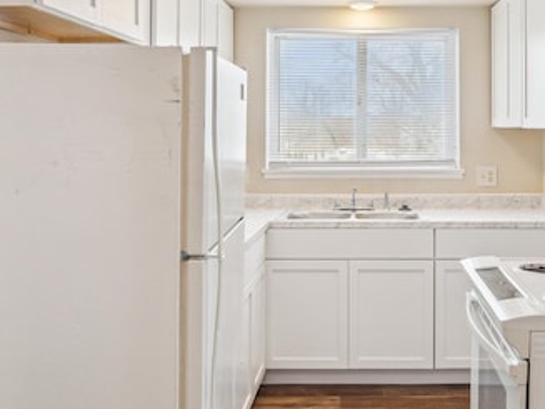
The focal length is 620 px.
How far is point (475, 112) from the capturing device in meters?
3.74

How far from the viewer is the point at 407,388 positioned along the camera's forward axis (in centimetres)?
326

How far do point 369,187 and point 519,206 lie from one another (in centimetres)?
94

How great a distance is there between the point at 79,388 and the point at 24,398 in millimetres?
133

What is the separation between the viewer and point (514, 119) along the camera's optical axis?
315cm

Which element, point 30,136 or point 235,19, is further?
point 235,19

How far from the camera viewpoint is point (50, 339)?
5.15 feet

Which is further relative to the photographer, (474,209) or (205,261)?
(474,209)

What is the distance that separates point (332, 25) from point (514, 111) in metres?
1.29

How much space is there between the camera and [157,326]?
5.01 ft

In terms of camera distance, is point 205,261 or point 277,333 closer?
point 205,261

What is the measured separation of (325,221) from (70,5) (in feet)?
5.88

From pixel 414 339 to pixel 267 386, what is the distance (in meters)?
0.81

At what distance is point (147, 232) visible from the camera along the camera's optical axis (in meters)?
1.51

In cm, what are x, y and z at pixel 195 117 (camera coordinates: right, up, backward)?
(-18, 21, -148)

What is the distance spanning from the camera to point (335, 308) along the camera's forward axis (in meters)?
3.25

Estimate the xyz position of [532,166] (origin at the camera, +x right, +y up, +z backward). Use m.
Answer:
(1.62, 0.23, -3.69)

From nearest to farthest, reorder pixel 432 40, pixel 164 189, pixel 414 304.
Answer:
pixel 164 189
pixel 414 304
pixel 432 40

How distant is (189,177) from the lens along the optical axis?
151cm

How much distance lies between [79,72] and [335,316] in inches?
83.3

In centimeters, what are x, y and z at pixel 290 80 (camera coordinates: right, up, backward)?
(12, 79, -392)

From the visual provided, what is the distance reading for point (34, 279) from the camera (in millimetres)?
1559

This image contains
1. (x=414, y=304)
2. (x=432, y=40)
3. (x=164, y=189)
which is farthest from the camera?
(x=432, y=40)
